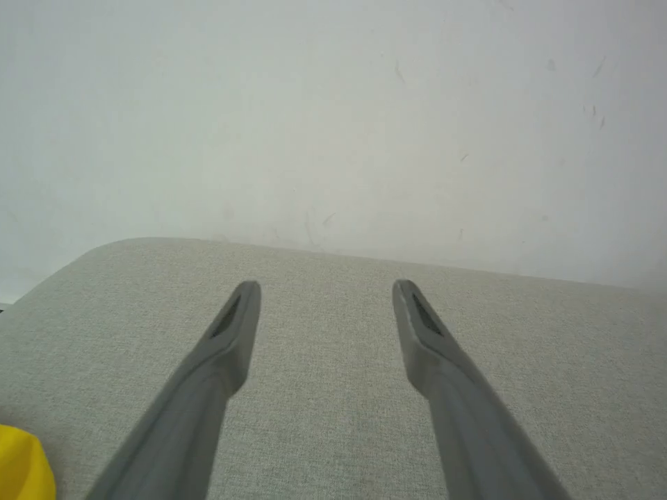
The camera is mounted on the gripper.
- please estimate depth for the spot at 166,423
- around 5.9 cm
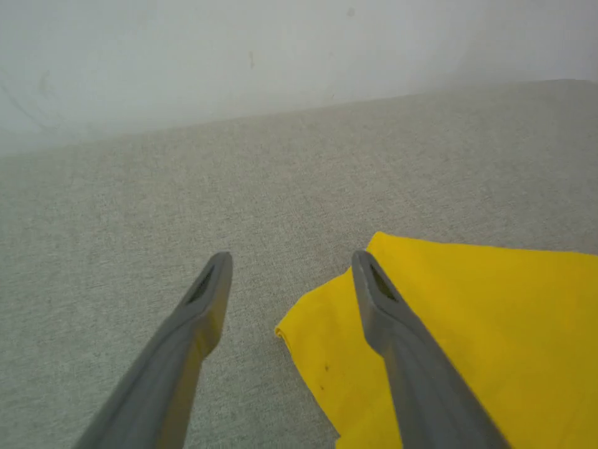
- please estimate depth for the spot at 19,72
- around 31.5 cm
